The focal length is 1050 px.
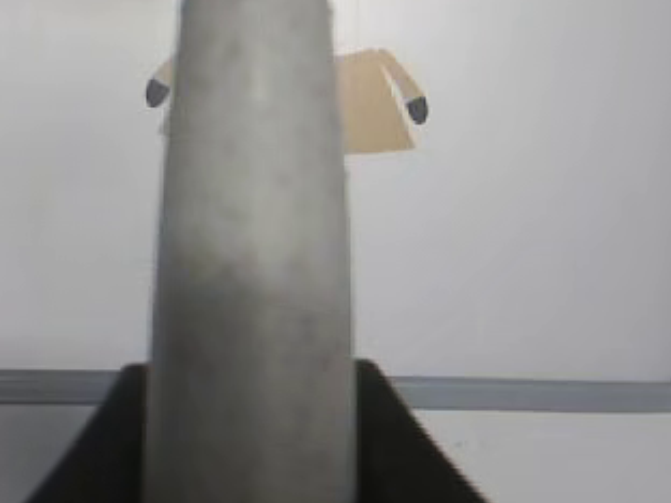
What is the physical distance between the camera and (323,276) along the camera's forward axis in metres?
0.091

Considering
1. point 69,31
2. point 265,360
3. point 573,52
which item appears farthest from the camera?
point 573,52

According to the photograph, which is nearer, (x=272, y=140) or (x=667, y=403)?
(x=272, y=140)

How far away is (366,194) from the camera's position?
254 millimetres

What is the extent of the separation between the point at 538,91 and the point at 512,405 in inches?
3.03

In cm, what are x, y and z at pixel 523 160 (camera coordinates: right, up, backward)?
(4.6, 2.2, -26.0)

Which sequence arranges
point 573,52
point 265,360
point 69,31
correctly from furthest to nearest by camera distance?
point 573,52 > point 69,31 > point 265,360

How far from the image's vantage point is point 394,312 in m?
0.257

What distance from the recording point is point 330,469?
0.288 feet

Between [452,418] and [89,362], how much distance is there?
92 millimetres

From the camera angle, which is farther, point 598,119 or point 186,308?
point 598,119

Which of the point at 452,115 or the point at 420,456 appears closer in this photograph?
the point at 420,456

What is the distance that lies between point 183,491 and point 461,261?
0.590 feet

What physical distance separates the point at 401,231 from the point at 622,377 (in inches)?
2.64

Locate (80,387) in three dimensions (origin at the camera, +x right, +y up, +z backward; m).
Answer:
(-0.060, -0.032, -0.245)

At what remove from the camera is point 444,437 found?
269mm

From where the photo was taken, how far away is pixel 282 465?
8.5 centimetres

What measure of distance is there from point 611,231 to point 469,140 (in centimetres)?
4.2

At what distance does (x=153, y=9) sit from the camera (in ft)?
0.791

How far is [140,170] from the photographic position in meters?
0.243

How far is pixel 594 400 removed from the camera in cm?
26.8

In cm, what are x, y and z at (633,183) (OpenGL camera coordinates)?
(7.3, 1.7, -26.6)
